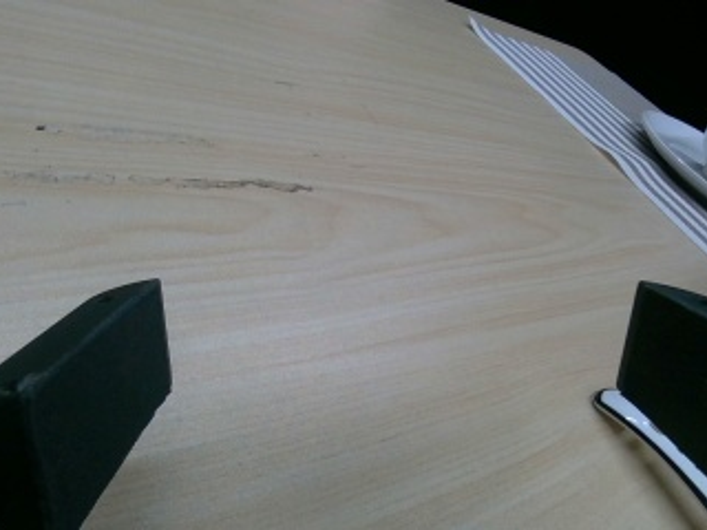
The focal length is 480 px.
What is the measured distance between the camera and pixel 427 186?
23.3cm

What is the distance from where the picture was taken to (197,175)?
0.171m

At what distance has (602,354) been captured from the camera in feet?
0.648

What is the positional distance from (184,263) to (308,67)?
0.560ft

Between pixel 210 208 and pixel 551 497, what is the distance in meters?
0.139

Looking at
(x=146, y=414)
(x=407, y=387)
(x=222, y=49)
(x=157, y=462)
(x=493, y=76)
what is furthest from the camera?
(x=493, y=76)

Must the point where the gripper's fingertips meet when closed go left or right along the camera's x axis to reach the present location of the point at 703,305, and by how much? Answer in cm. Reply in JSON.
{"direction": "right", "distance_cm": 4.7}

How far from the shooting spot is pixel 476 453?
0.139m

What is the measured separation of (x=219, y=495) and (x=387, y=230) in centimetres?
11.9

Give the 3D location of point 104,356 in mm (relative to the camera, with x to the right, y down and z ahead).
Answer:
(-34, 12, 64)

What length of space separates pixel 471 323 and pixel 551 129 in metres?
0.258

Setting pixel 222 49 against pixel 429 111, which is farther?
pixel 429 111

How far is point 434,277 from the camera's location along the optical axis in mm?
187

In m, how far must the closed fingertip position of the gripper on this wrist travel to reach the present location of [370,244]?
0.073

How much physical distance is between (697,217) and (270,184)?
0.351 metres

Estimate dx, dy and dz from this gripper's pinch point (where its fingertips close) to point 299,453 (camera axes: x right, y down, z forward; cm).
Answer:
(-2.2, 3.9, 0.4)

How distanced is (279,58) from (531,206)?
6.33 inches

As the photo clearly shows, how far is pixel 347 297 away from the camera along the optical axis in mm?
161

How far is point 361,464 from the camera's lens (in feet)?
0.402

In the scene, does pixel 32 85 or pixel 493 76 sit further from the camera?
pixel 493 76

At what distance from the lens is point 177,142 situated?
17.9cm

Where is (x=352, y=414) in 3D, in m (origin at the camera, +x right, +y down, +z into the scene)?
(0.000, 0.041, 0.131)

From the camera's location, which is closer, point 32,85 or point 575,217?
point 32,85

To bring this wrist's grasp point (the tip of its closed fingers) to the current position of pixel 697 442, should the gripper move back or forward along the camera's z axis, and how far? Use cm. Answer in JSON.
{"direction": "back", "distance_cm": 3.8}

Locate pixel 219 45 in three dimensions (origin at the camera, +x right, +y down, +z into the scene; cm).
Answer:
(-6.8, -11.3, 24.4)

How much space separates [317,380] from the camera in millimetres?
134

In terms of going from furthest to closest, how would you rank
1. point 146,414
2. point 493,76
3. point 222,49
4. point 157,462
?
point 493,76 → point 222,49 → point 157,462 → point 146,414
